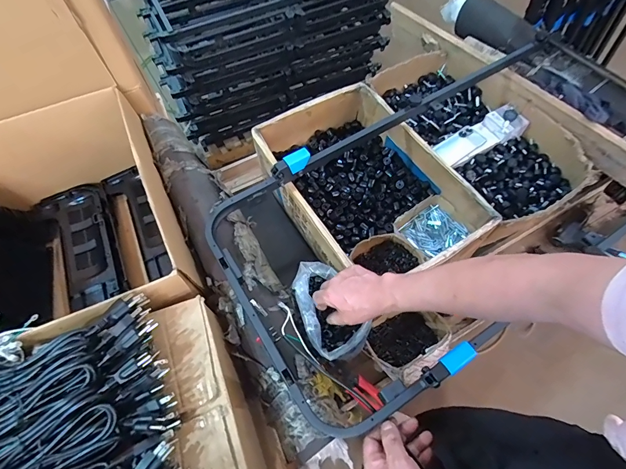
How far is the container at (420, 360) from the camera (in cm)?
76.5
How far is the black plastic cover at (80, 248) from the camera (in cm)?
89.2
